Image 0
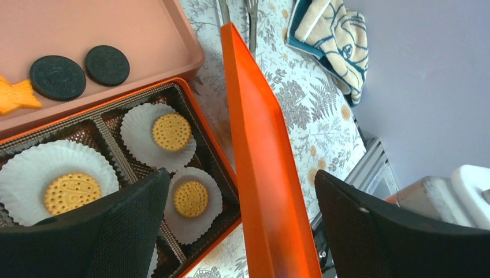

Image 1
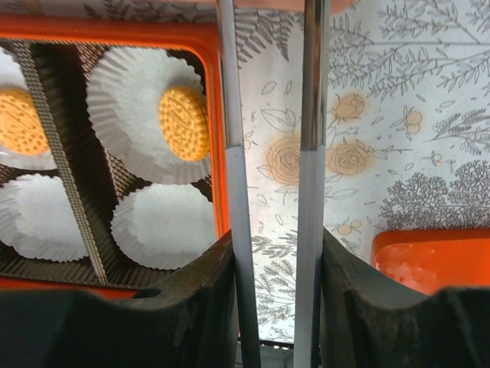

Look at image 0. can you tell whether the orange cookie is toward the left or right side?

Left

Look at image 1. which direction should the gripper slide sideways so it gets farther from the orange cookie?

Right

